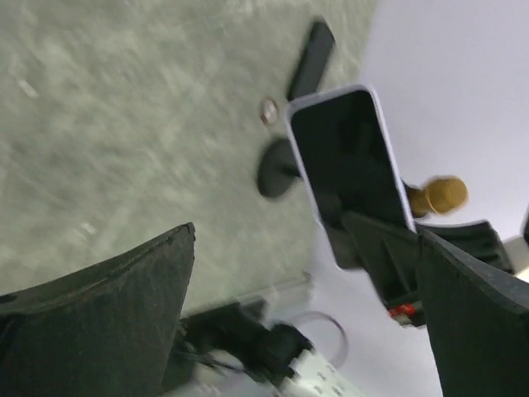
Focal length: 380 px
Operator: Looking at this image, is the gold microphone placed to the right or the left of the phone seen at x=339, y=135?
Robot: right
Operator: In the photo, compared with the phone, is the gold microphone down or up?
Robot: down
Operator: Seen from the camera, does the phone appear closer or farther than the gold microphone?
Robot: closer
